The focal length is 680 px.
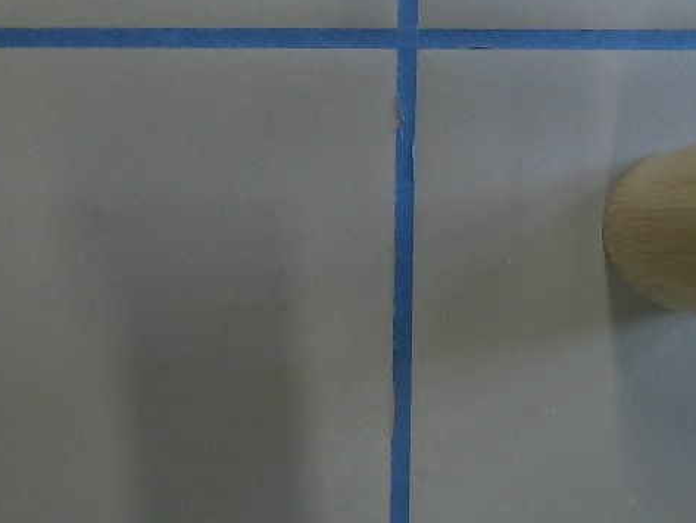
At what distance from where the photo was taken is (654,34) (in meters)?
0.336

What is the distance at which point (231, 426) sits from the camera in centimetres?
36.5

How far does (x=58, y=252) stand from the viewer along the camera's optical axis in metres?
0.363

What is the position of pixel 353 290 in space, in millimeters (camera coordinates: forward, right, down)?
(355, 3, 15)

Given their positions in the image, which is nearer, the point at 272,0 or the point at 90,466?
the point at 272,0

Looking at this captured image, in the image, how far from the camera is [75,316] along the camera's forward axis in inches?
14.37

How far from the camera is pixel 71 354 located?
367 millimetres

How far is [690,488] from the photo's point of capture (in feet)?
1.156

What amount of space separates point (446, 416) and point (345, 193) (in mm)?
128

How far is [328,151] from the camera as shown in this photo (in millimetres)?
350

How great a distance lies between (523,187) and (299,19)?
14.3 centimetres

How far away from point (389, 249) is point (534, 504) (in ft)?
0.510

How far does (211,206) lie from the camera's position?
1.169 feet

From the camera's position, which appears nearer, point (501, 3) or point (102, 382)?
point (501, 3)

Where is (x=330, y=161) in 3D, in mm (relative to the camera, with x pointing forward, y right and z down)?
(351, -9, -52)

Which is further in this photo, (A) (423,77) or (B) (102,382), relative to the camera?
(B) (102,382)

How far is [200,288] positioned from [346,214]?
3.36 inches

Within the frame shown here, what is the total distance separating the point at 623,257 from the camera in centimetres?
32.5

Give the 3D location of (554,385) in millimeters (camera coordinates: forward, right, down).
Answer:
(353, 108, 65)

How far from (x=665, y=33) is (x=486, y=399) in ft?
0.687

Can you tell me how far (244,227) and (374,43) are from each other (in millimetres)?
115
